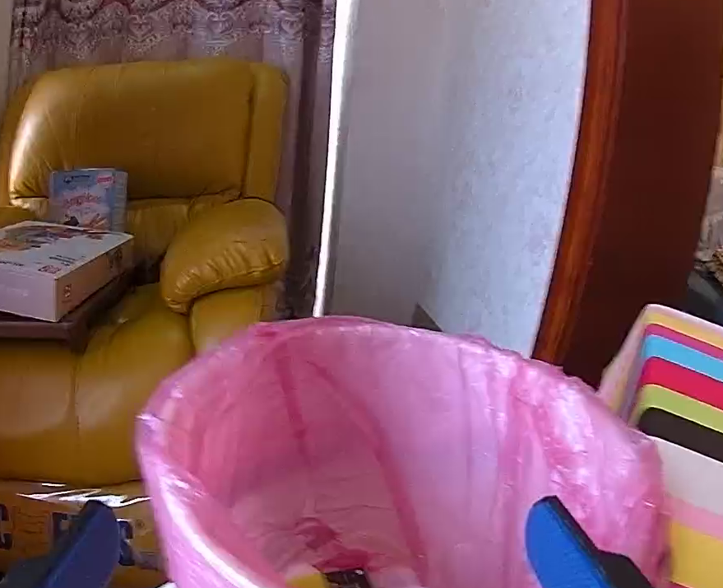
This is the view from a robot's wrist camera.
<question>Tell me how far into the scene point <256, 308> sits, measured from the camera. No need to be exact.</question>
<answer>0.84 m.</answer>
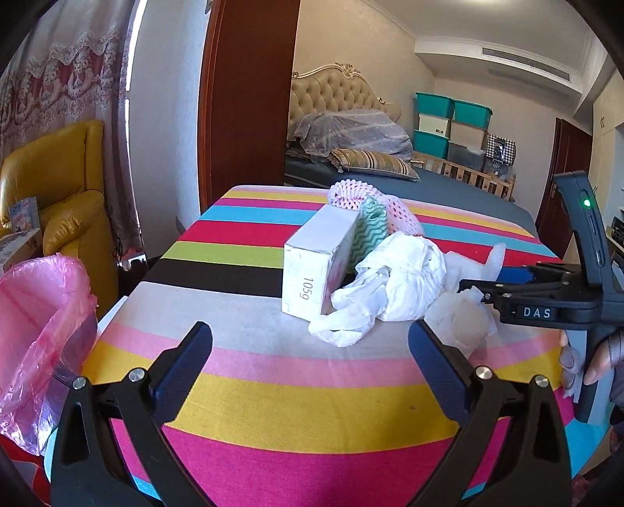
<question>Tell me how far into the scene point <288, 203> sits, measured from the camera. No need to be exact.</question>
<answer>0.42 m.</answer>
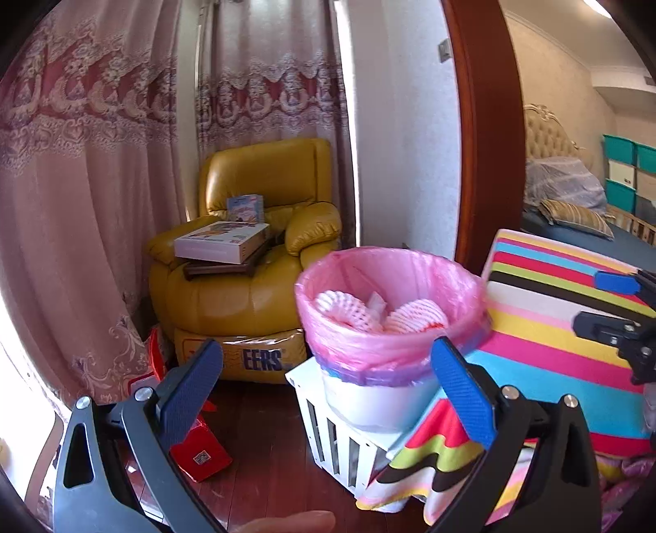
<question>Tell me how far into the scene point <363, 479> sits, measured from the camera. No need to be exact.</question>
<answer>0.41 m.</answer>
